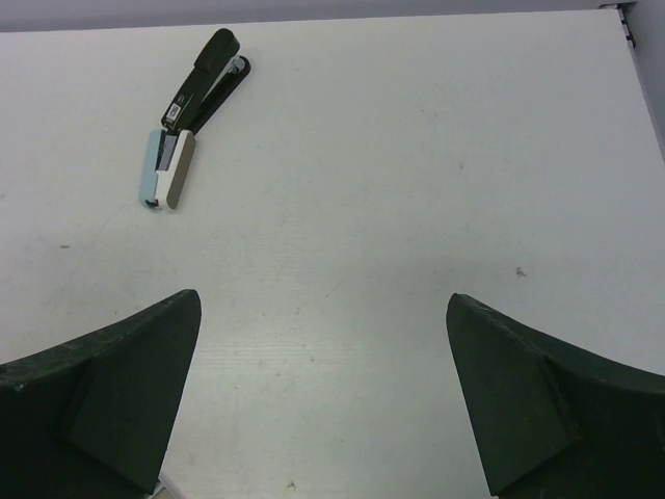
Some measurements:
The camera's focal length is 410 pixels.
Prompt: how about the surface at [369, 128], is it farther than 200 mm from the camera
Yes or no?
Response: yes

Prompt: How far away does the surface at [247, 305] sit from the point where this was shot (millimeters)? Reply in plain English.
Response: About 444 mm from the camera.

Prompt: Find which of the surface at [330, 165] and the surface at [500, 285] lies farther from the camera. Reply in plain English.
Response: It's the surface at [330, 165].

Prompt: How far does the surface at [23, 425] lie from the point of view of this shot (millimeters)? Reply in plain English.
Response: The depth is 63 mm.

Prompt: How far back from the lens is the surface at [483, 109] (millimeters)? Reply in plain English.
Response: I'd say 513 mm.

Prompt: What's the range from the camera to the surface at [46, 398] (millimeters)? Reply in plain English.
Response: Around 67 mm.

